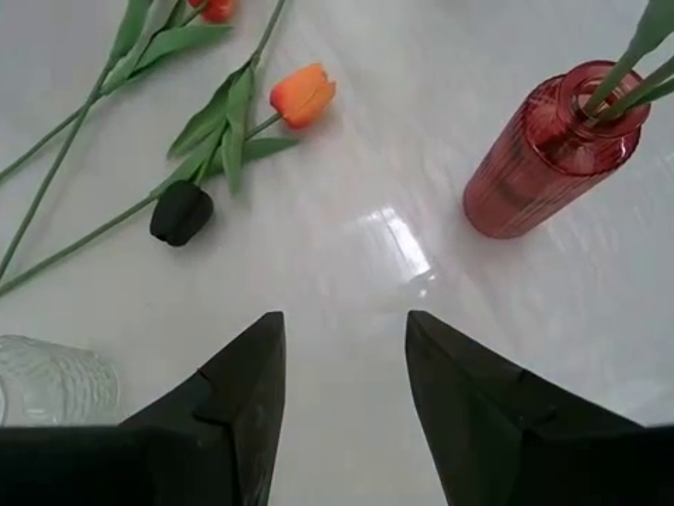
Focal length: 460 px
### Could you tell me whether the orange tulip @ [302, 96] would fit into a gap 7.9 centimeters wide?
A: No
B: Yes
B

### 8 centimeters wide hole, the black tulip @ [183, 211] pass or not
A: No
B: Yes
B

### Between the orange tulip @ [302, 96] and the red vase @ [558, 152], what's closest to the camera?
A: the red vase
B: the orange tulip
A

### Camera distance of the black tulip @ [183, 211]?
A: 256.3 centimeters
B: 29.5 centimeters
C: 124.7 centimeters
D: 60.7 centimeters
B

### What's the depth to the leaf @ [243, 86]?
A: 32.8 centimeters
B: 19.1 centimeters
A

